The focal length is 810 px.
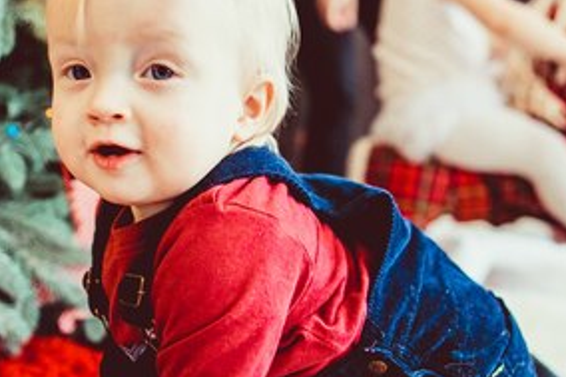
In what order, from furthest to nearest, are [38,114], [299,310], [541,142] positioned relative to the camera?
1. [541,142]
2. [38,114]
3. [299,310]

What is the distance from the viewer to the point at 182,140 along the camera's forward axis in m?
0.63

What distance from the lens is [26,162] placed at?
1.17 meters

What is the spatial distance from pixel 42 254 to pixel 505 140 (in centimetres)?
85

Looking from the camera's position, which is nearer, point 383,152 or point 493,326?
point 493,326

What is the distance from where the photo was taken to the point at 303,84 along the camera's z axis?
2.03 metres

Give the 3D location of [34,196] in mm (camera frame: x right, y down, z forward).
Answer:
(-375, 12, 1199)

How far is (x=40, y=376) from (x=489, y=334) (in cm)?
68

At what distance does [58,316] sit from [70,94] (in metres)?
0.72

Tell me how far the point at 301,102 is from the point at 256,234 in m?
1.89

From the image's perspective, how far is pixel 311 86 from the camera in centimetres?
195

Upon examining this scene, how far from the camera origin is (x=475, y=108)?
1517mm

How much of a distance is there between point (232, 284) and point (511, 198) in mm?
1045

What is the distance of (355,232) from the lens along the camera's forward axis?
738 millimetres

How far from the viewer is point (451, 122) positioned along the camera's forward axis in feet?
4.94

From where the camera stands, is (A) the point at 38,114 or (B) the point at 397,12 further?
(B) the point at 397,12

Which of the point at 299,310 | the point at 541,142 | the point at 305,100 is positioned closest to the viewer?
the point at 299,310

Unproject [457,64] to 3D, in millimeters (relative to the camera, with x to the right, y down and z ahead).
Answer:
(333, -236, 1580)

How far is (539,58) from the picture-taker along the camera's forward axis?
161 centimetres

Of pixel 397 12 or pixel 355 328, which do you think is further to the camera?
pixel 397 12

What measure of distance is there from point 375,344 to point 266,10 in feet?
0.99

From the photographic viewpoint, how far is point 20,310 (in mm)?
1078

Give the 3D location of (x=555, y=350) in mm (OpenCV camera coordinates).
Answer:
(387, 231, 1165)
